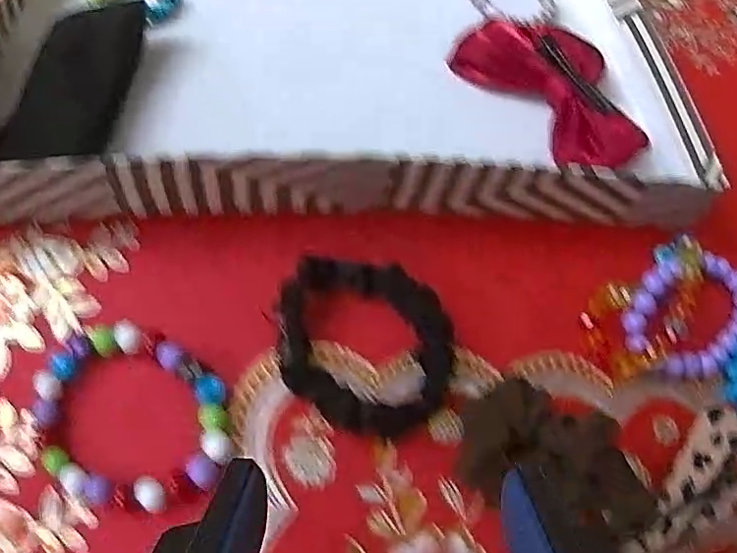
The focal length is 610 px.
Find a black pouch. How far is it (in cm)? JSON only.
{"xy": [75, 84], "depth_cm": 21.1}
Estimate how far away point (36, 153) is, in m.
0.20
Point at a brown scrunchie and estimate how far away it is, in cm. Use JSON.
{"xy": [545, 449], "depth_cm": 19.3}
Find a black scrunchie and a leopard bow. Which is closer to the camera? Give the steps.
Black scrunchie: at (360, 280), depth ~ 21.7 cm
Leopard bow: at (703, 478), depth ~ 19.5 cm
Depths: 19.5 < 21.7
Closer: leopard bow
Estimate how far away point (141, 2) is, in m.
0.24
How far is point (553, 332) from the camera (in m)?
0.23
